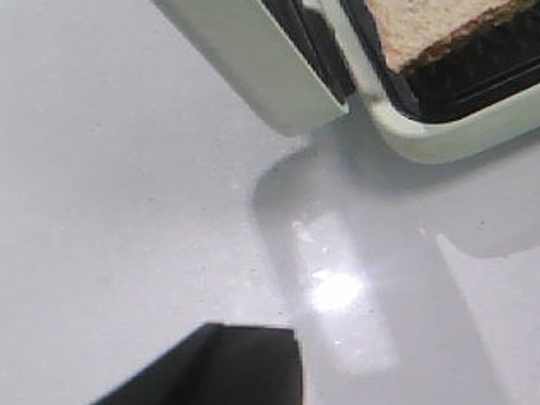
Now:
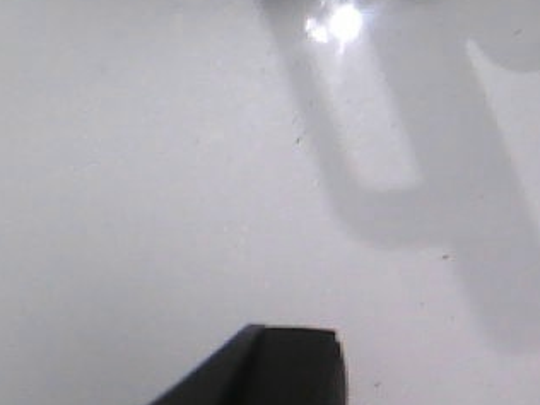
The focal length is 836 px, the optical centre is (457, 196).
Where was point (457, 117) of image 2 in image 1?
[429, 299]
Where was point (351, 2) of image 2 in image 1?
[334, 207]
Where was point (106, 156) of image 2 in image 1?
[102, 356]
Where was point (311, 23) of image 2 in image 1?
[299, 225]
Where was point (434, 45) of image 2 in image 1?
[408, 238]
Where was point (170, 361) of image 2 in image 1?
out of view
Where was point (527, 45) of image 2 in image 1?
[490, 234]
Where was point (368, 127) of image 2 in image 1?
[348, 313]
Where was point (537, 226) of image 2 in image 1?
[508, 395]
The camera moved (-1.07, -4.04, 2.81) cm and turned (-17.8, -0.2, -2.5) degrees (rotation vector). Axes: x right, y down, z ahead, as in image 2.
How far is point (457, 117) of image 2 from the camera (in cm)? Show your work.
Same point in image 1: (429, 299)
Lens distortion: small
Without the rotation = (429, 299) rotated by (17.8, 0.2, 2.5) degrees = (433, 36)
Shift in y = 36 - 117 = -81 px
Pixels from centre = 36 - 196 = -160 px
Depth = (focal length * move down - pixels from centre * move ahead) / shift = (836 * (-4.04) - (-160) * 2.81) / (-81) = (-3377.44 - (-449.6)) / (-81) = -2927.84 / (-81) = 36.1 cm
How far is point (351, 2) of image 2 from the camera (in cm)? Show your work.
Same point in image 1: (334, 207)
Lens distortion: small
Without the rotation = (334, 207) rotated by (17.8, 0.2, 2.5) degrees = (337, -66)
Shift in y = -66 - 2 = -68 px
Pixels from centre = -66 - 196 = -262 px
Depth = (focal length * move down - pixels from centre * move ahead) / shift = (836 * (-4.04) - (-262) * 2.81) / (-68) = (-3377.44 - (-736.22)) / (-68) = -2641.22 / (-68) = 38.8 cm
